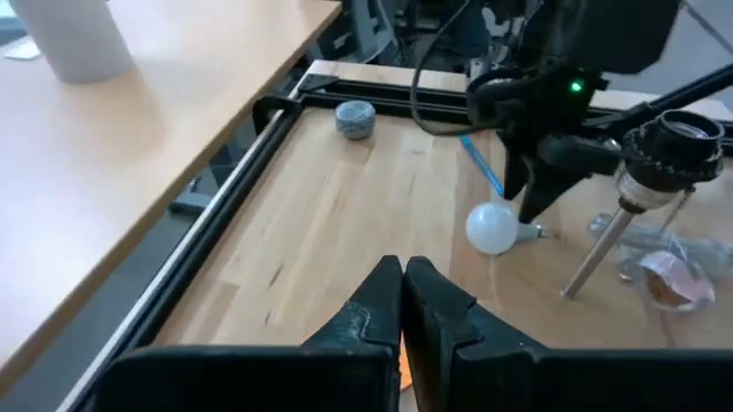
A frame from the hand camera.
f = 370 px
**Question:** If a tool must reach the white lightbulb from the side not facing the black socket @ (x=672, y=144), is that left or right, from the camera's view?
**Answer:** Left

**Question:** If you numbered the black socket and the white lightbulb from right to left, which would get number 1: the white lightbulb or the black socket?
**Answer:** The black socket

